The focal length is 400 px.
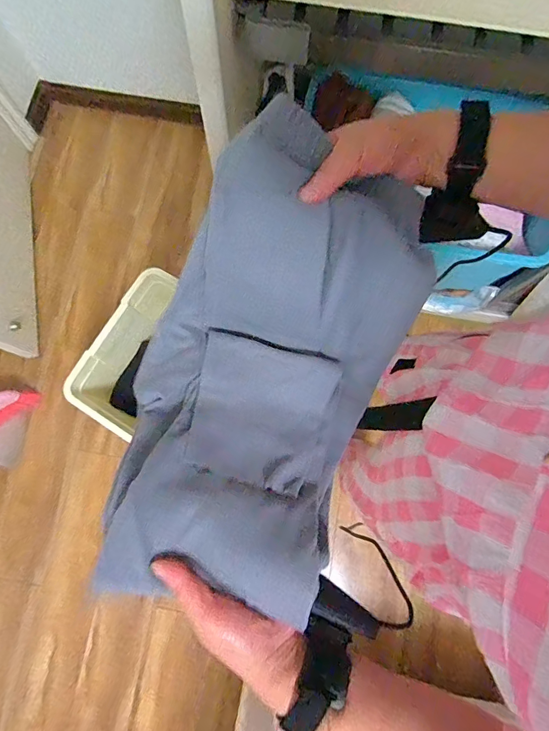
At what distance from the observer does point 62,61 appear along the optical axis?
144.0 centimetres

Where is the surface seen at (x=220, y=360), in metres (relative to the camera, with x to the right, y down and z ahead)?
(-0.054, -0.005, 0.402)

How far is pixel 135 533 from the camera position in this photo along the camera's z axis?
310 mm

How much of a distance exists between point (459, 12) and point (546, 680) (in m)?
0.748

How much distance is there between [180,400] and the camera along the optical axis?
392 mm

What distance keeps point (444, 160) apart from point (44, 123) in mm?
1761

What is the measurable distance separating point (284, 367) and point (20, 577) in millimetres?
1374

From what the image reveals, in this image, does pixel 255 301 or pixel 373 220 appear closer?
pixel 373 220

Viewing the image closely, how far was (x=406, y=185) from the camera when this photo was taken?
344 millimetres

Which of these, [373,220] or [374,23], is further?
[374,23]

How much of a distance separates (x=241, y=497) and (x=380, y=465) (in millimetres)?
219

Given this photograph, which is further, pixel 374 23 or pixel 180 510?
pixel 374 23

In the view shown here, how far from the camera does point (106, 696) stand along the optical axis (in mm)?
1247

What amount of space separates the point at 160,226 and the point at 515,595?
1528mm

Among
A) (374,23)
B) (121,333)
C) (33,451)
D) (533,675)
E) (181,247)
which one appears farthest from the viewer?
(181,247)

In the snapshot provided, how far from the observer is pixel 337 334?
39.3 cm

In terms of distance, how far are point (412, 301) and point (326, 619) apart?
28.4cm

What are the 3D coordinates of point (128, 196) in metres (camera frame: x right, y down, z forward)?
(-0.535, -0.619, 1.460)

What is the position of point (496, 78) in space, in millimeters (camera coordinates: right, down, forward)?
(375, -485, 681)

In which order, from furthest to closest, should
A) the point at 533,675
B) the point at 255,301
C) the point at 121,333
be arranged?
the point at 121,333 > the point at 255,301 > the point at 533,675

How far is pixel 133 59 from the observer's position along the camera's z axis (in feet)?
4.616

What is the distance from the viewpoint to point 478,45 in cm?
61.0

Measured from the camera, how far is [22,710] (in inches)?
46.03
